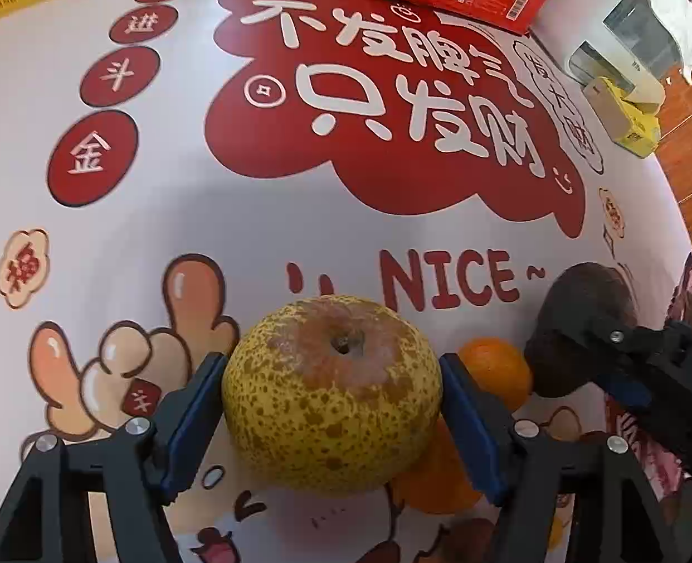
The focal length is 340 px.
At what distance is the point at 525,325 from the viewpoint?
0.183 metres

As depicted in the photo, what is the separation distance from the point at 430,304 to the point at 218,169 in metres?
0.124

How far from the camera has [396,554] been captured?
0.122 meters

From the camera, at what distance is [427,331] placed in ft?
0.528

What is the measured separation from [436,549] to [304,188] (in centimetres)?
19.4

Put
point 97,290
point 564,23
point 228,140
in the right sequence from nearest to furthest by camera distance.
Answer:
point 97,290, point 228,140, point 564,23

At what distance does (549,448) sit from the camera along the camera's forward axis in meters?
0.065

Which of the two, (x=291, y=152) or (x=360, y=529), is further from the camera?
(x=291, y=152)

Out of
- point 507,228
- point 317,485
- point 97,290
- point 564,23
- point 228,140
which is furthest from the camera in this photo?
point 564,23

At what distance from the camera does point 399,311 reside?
159mm

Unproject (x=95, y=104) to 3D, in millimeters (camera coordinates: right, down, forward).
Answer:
(-145, -102, 140)

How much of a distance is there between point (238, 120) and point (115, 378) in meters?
0.142

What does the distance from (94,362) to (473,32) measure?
1.479 ft

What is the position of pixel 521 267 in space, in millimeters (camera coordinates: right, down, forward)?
(111, -8, 196)

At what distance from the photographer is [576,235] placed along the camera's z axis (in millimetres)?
231

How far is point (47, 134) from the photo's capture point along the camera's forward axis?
125 millimetres

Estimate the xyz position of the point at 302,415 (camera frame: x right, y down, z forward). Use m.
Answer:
(-0.010, 0.032, 0.078)

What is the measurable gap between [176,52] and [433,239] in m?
0.202

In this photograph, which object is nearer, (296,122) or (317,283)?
(317,283)

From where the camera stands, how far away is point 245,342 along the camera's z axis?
9.6 centimetres

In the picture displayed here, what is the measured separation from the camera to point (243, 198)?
15.2 cm

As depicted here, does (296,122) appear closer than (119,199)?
No
